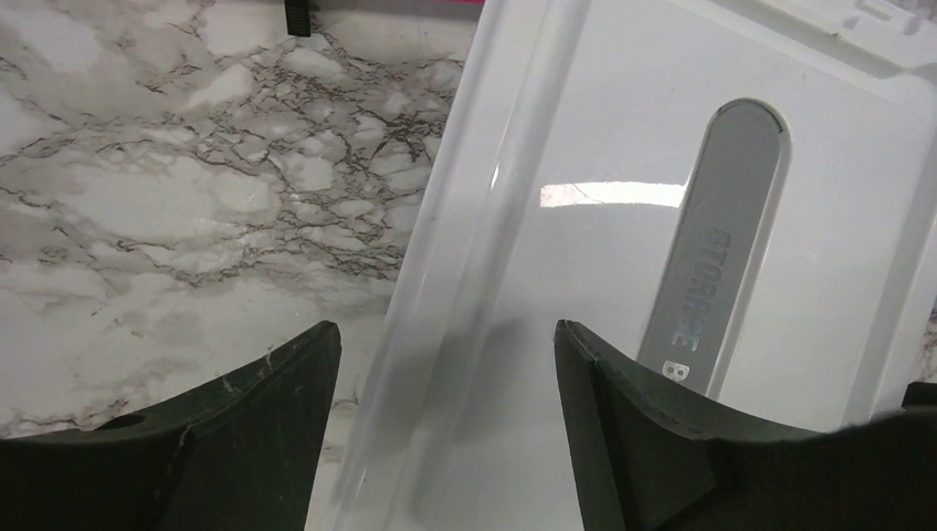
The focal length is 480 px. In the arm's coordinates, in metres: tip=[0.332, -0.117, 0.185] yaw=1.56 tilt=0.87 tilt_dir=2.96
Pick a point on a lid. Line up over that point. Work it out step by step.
Lid: at (681, 194)
Where the gripper would land: (443, 326)
Error right in the picture ≈ 0.089 m
Error up in the picture ≈ 0.047 m
Picture right, in the arm's axes = (cos(yaw), sin(yaw)) = (cos(1.56), sin(1.56)) = (0.011, 1.000)
Picture up, in the arm's axes = (-sin(yaw), cos(yaw)) = (-1.000, 0.011)
Move = error right × picture right + error up × picture up = 0.089 × (0.011, 1.000) + 0.047 × (-1.000, 0.011) = (-0.046, 0.090) m
New position = tip + move = (0.332, -0.117) + (-0.046, 0.090) = (0.286, -0.027) m
Distance to move = √((-0.046)² + 0.090²) = 0.101 m
Lined up before moving (within 0.02 m)? 0.101 ≥ 0.02, so no
